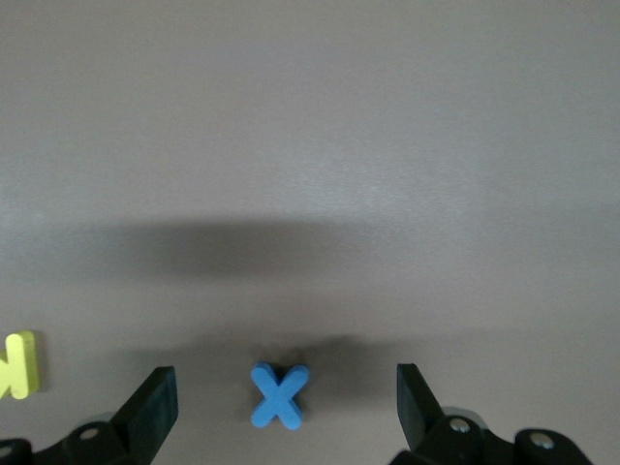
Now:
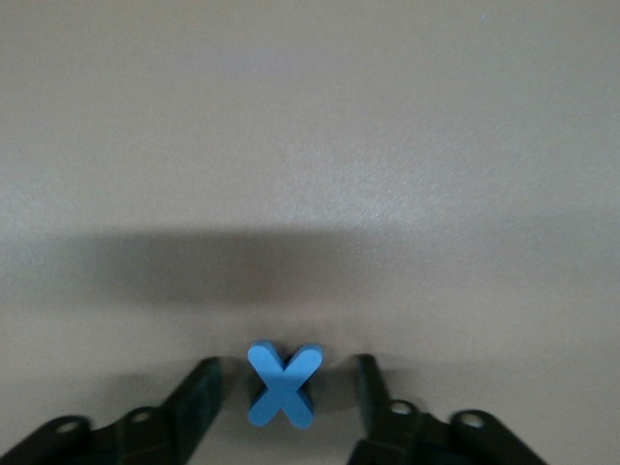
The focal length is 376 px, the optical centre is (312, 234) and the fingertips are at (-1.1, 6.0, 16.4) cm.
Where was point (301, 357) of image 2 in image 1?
[292, 376]
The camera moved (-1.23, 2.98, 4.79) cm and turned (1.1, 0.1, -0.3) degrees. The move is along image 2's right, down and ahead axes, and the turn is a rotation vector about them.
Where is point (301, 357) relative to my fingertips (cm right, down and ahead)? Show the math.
In image 1: (292, 376)
Lens distortion: small
Without the rotation = (292, 376) rotated by (-1.1, -0.1, 0.3) degrees = (290, 384)
Shift in y = 384 - 357 = 27 px
Pixels from centre = 384 - 234 = 150 px
Depth = (focal length × move down - pixels from centre × move ahead) / shift = (376 × 2.98 - 150 × 4.79) / 27 = (1120.48 - 718.5) / 27 = 401.98 / 27 = 14.9 cm
Right of the camera = (x - centre x) × depth / focal length = (301 - 312) × 14.9 / 376 = -0.4 cm
Down from the camera = (y - centre y) × depth / focal length = (357 - 234) × 14.9 / 376 = 4.9 cm
Offset = (right, down, depth) - fingertips = (-0.4, 4.9, 14.9) - (-1.1, 6.0, 16.4) = (0.7, -1.1, -1.5) cm
Between the fingers? maybe
